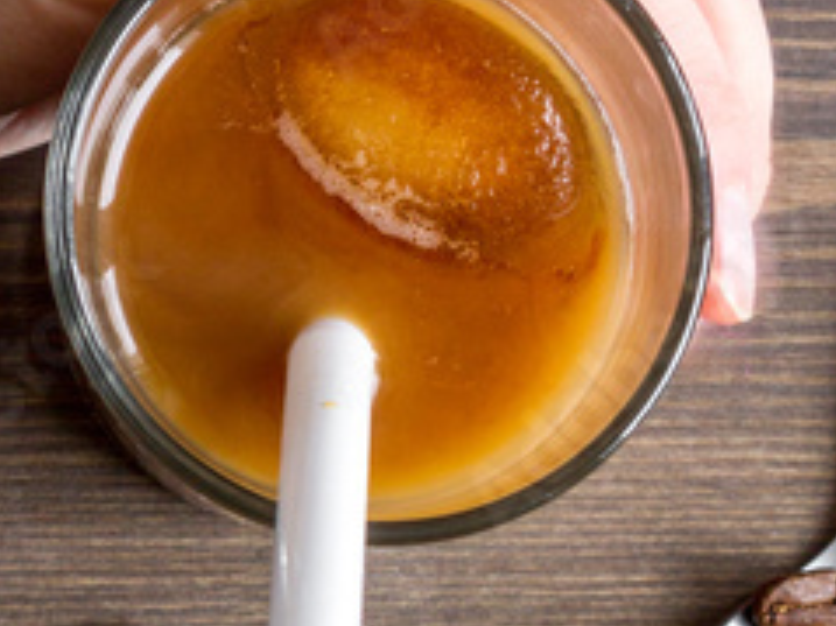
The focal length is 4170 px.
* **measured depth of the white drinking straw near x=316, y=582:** 39.7 cm.
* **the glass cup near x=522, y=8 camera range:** 43.2 cm.
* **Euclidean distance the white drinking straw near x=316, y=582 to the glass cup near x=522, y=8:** 7.2 cm.
